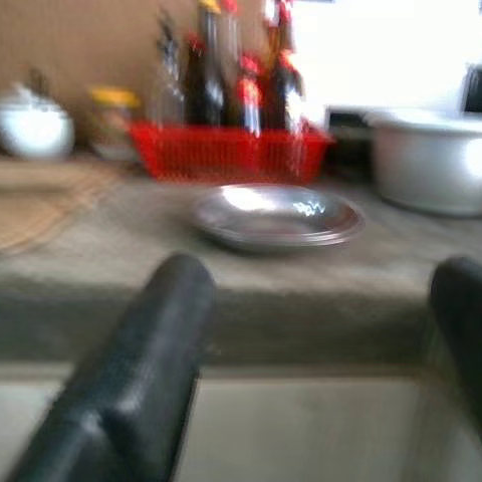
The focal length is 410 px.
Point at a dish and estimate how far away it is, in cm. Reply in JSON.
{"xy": [276, 216], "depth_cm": 49.6}
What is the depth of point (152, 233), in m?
0.43
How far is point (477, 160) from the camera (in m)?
0.52
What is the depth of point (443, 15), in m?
0.80
